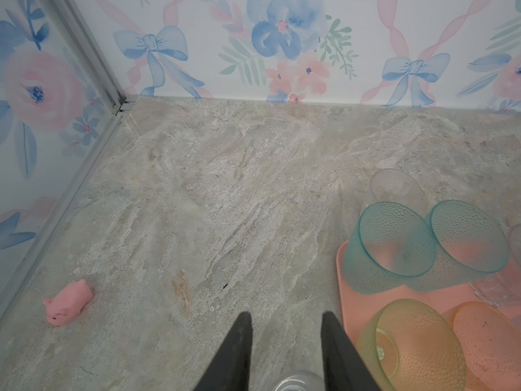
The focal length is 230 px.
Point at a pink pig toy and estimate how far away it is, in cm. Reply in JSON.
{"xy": [66, 305], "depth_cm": 27.1}
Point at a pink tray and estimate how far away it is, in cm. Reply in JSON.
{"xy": [360, 306], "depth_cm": 30.4}
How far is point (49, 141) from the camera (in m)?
0.409
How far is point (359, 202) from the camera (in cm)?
40.2
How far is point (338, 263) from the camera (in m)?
0.326
